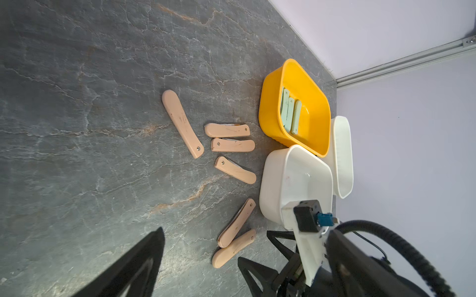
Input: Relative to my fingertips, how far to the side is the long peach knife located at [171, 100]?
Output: 96 millimeters left
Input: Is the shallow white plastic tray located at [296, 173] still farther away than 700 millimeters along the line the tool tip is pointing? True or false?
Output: false
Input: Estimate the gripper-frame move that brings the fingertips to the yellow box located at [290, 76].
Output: 119 millimeters right, 47 millimeters up, 361 millimeters forward
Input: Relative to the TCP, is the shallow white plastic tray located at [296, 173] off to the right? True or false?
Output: true
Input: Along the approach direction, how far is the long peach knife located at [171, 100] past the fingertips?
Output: ~173 millimeters
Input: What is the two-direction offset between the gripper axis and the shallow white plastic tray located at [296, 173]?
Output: 156 millimeters right, 182 millimeters down
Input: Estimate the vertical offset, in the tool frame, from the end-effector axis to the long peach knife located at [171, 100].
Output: 36 millimeters up
